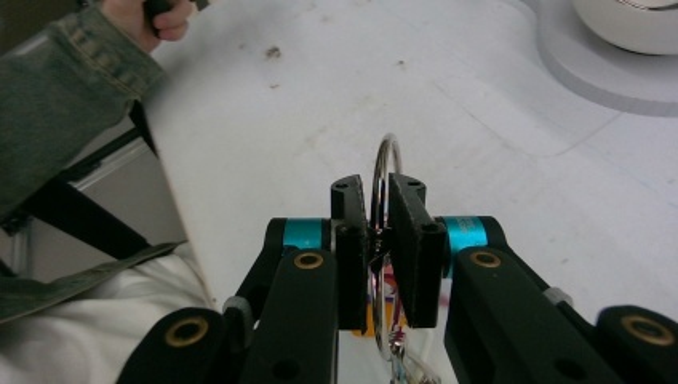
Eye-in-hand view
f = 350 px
Taking depth into account, what's the distance between the spot at [109, 53] and the spot at [464, 63]?
Answer: Around 34.9 centimeters.
What margin of depth does the spot at [186, 215] have over the spot at [525, 106]?
Answer: Around 5.4 centimeters.
By what amount is the spot at [464, 63] deeper than the spot at [653, 247]?
Answer: Around 10.6 centimeters.
